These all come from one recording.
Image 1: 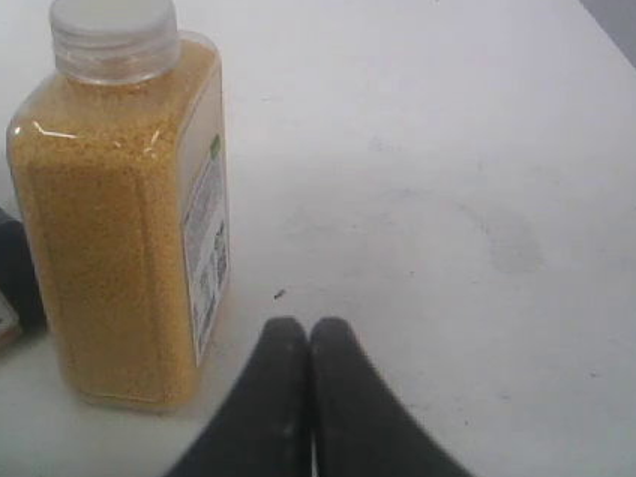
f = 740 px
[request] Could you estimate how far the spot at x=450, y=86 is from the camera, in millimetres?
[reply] 523
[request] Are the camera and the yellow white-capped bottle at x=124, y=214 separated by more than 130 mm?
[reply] Yes.
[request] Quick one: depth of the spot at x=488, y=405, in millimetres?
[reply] 320
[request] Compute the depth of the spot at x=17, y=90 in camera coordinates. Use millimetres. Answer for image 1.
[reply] 499
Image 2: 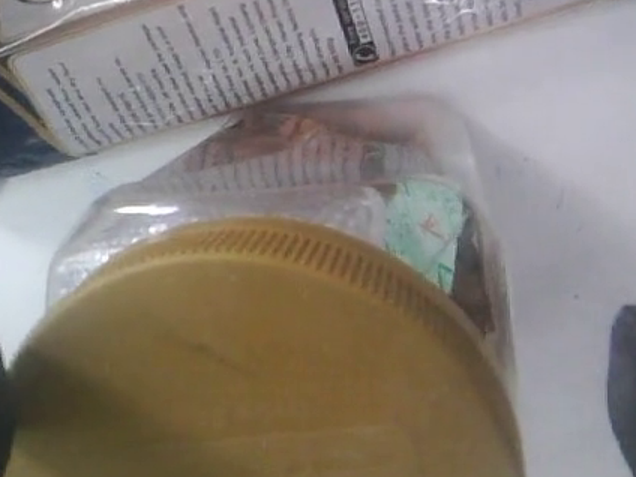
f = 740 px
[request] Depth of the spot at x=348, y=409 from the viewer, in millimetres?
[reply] 117
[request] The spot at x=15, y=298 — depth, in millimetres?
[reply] 310
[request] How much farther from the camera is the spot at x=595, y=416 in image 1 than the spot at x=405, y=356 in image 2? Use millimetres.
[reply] 205
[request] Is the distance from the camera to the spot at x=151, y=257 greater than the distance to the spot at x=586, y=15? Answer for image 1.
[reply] No.
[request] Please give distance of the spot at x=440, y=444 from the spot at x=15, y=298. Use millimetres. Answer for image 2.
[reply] 242
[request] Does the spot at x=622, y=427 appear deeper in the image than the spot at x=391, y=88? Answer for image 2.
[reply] No.
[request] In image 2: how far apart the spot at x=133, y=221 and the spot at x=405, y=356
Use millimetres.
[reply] 65
